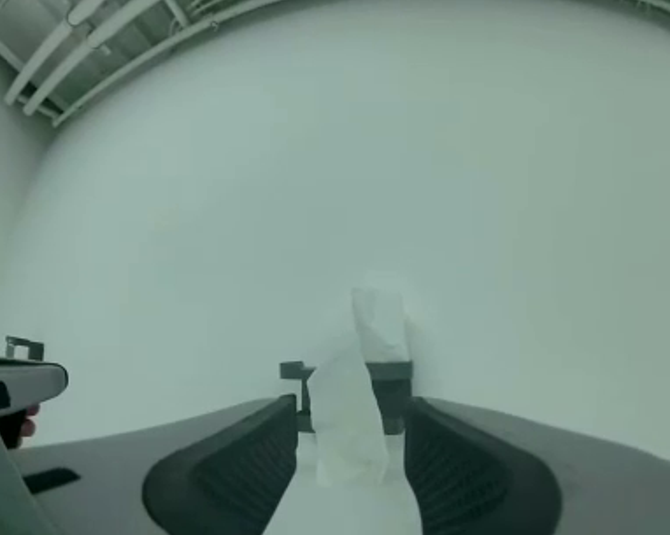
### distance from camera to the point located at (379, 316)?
40.5 centimetres

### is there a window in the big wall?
No, the wall in view is plain with no window.

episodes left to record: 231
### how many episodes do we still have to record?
231 episodes

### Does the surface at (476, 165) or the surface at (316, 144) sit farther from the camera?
the surface at (316, 144)

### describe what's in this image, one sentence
A wide-angle gripper view shows two dark textured fingertips around a piece of thin white paper or tissue, with a dark bracket behind it, a large pale wall and pipes along the ceiling at the top left.

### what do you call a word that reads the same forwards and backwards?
a palindrome

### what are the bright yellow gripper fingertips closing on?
The fingertips are dark grey or black, not yellow, and they're around a piece of white paper or tissue.

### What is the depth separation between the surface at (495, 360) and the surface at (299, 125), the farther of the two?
25.0 centimetres

